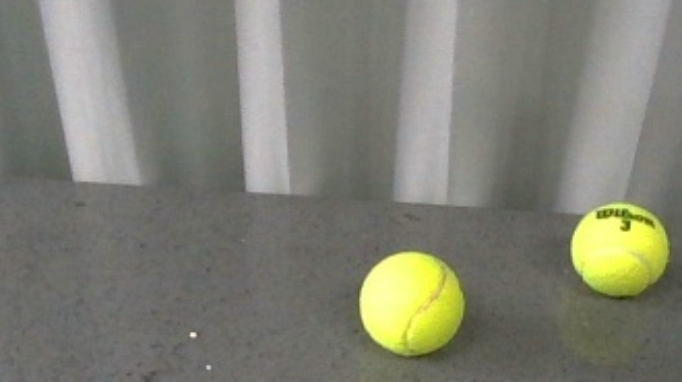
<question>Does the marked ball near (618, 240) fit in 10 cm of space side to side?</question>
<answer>Yep</answer>
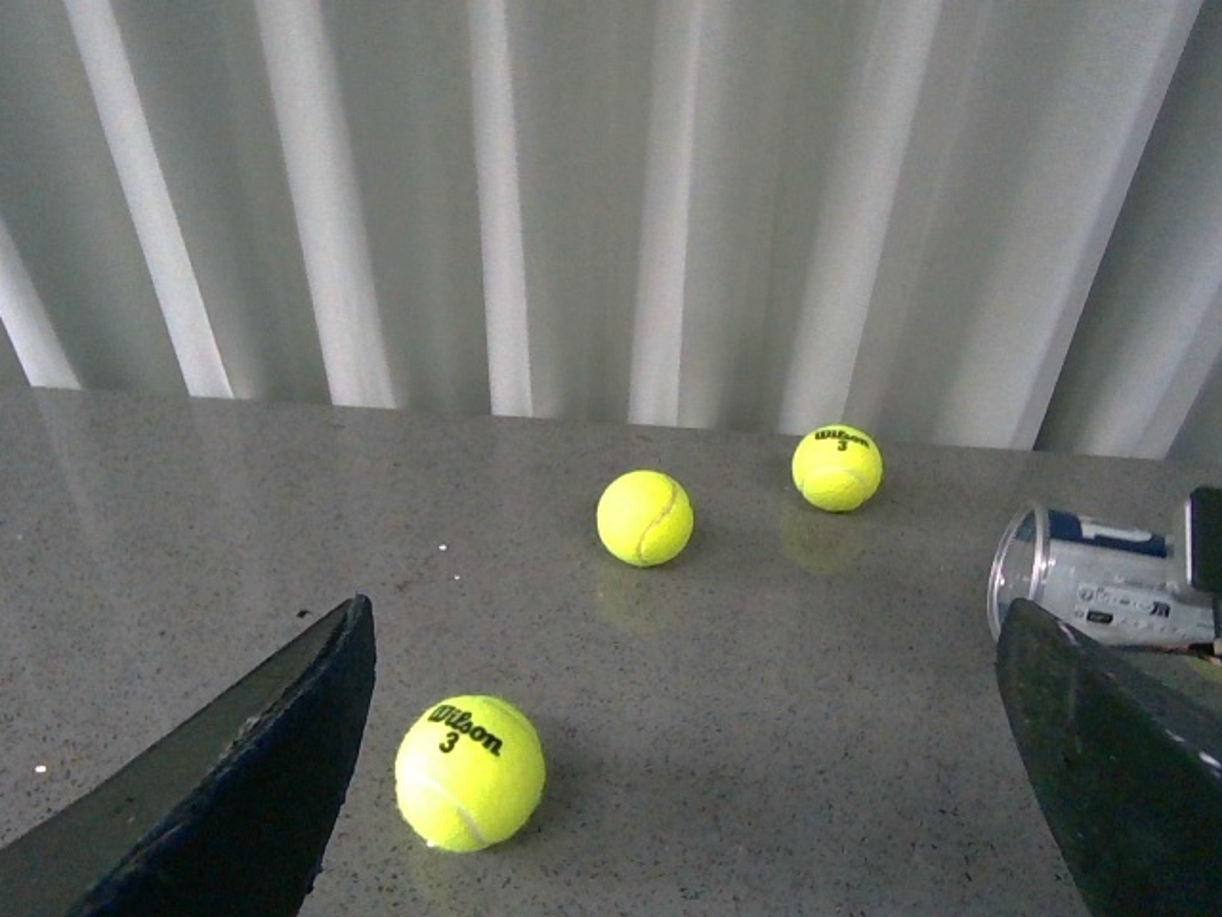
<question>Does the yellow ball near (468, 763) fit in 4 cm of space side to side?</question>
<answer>Nope</answer>
